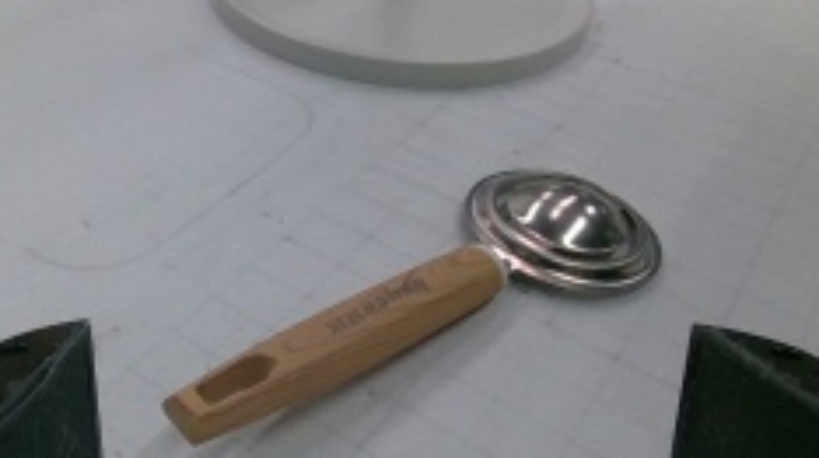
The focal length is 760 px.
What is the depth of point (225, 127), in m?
0.33
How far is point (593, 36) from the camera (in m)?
0.40
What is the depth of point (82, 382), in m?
0.09
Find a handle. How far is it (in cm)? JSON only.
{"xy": [302, 361], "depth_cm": 20.6}
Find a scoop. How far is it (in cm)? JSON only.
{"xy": [565, 235], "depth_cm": 27.4}
